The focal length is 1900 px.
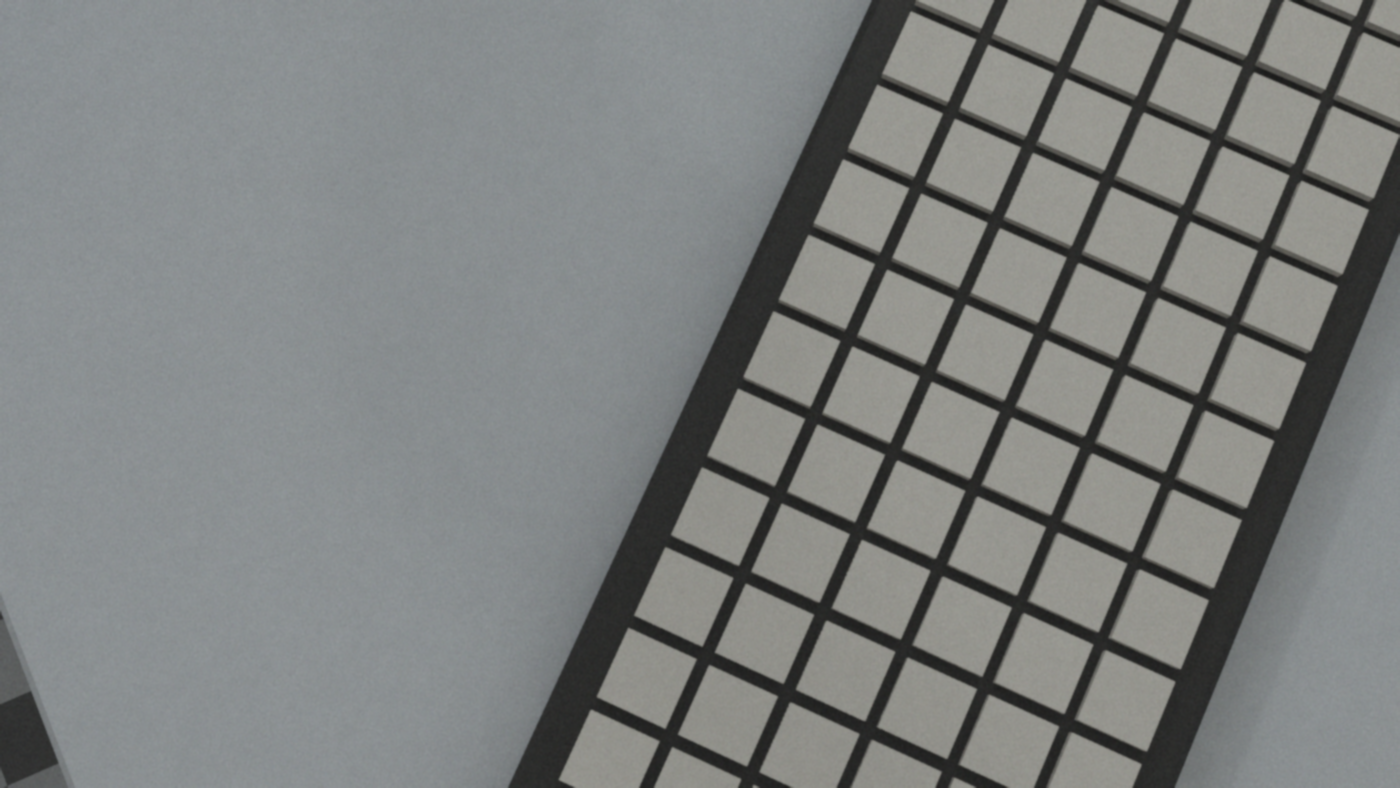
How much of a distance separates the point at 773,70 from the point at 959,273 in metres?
0.068

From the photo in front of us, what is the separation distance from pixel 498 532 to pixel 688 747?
0.065 m

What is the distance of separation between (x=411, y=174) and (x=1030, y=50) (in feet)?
0.473

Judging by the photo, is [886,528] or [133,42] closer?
[886,528]

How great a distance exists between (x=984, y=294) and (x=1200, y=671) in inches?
3.69

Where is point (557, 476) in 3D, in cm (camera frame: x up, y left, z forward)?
(-1.9, 3.2, 43.0)

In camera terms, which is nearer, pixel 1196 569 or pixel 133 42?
pixel 1196 569

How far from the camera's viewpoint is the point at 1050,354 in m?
0.418

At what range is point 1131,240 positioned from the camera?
0.422 metres

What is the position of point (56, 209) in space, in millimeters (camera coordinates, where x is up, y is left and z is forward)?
(43, 148, 439)

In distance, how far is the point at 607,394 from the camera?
433 mm

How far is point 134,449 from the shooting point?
43.0 centimetres

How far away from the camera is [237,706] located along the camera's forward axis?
421 mm

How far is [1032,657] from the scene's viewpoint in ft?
1.336

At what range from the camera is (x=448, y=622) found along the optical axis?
424 mm

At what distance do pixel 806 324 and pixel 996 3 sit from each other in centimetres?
8.7

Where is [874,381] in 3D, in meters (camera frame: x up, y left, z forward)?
(0.003, -0.038, 0.417)

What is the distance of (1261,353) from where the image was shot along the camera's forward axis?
418mm

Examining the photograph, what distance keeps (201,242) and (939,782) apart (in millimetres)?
206

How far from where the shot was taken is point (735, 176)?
1.448 feet
